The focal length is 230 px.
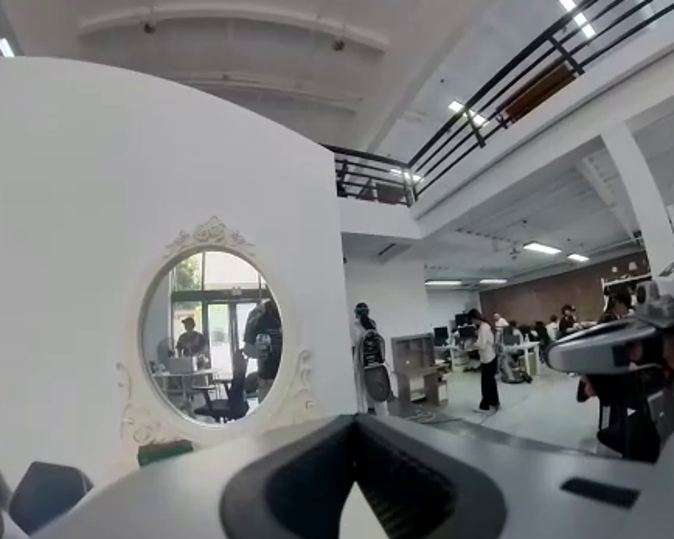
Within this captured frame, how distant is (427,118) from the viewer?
4565 millimetres

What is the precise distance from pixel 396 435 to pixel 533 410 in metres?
3.886

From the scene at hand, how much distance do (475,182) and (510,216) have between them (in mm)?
1099

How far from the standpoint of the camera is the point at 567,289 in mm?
4126

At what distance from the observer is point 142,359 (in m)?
0.562

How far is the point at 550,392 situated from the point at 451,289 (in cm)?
288.5

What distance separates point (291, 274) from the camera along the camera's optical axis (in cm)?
81.3

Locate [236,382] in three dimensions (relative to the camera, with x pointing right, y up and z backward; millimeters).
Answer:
(-330, -357, -672)

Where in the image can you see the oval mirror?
(213, 334)

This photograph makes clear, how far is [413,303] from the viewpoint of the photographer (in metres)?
4.204

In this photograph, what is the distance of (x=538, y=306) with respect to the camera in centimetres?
465.7

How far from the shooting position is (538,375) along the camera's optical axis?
3.813 m

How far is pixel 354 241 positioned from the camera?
3.128m

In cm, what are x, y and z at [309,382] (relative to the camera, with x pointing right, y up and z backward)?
(-9.3, -36.9, -70.7)

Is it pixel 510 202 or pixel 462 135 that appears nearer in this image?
pixel 510 202

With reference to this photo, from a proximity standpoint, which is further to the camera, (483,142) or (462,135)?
(462,135)

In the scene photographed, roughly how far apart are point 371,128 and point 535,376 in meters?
6.255

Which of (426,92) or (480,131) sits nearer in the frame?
(480,131)
